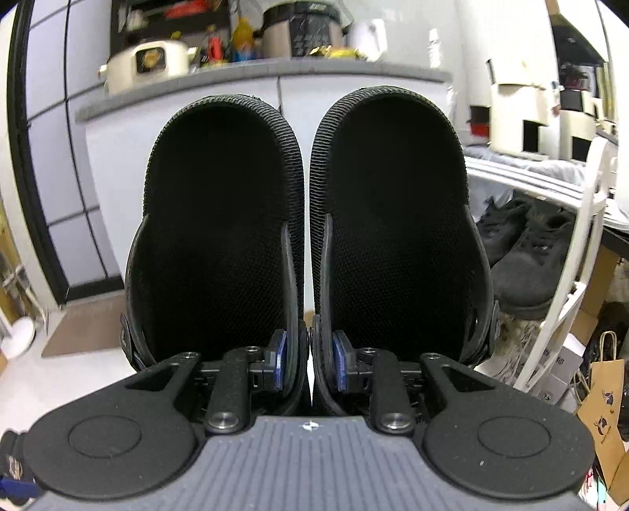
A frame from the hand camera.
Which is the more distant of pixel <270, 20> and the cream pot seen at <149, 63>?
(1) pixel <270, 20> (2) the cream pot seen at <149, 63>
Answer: (1) pixel <270, 20>
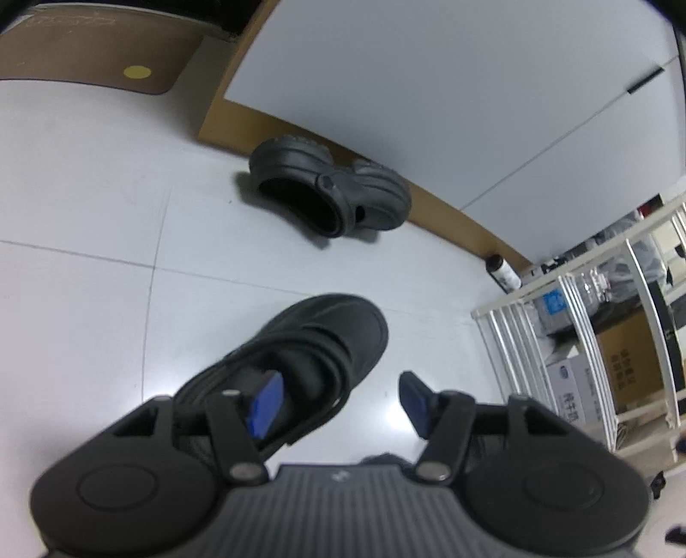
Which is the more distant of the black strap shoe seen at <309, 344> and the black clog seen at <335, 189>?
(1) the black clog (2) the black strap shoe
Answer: (1) the black clog
